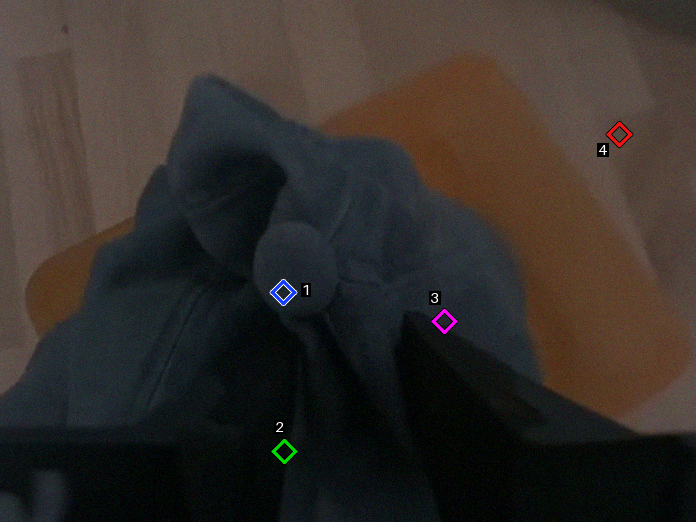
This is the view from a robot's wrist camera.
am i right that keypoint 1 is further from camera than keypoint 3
No
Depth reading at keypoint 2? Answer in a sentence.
That's 8.2 centimetres.
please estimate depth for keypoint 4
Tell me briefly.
Maybe 33.2 centimetres.
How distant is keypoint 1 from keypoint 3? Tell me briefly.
4.2 centimetres
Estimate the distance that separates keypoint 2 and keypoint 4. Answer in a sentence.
They're about 33.9 centimetres apart.
